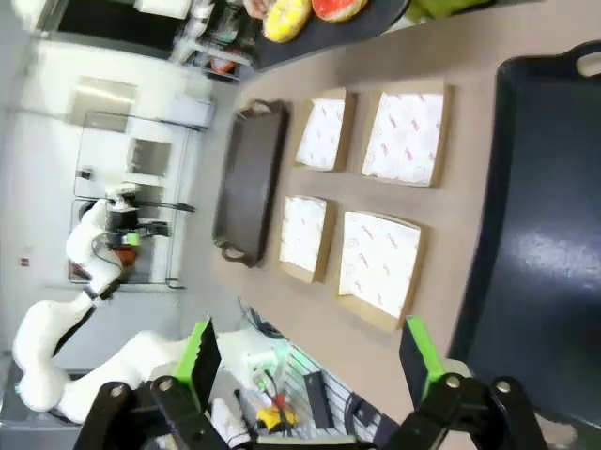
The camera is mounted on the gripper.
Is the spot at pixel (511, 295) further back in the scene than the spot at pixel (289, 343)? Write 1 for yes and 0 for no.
0
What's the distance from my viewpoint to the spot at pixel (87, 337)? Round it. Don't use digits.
three hundred seventy-six centimetres
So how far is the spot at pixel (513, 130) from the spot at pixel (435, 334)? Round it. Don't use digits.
twenty-seven centimetres
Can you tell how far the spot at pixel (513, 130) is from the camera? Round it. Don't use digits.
thirty-two centimetres
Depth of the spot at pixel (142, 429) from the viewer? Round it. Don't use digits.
nine centimetres
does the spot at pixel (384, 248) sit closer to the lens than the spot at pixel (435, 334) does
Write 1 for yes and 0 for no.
0
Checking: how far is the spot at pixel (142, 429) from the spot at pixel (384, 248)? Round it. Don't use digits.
forty-three centimetres
